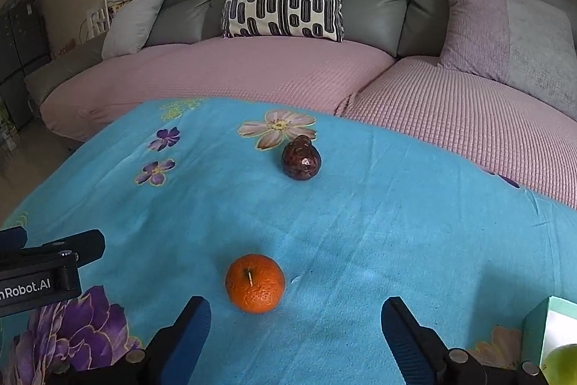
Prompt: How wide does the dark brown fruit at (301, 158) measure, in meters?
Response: 0.033 meters

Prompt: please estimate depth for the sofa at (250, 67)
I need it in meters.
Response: 0.469 meters

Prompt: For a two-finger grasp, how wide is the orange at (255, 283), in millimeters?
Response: 36 millimeters

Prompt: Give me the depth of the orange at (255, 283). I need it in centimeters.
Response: 15.2 centimeters

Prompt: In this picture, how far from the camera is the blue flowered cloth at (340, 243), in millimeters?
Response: 193 millimeters

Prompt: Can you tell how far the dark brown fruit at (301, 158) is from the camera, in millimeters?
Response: 221 millimeters

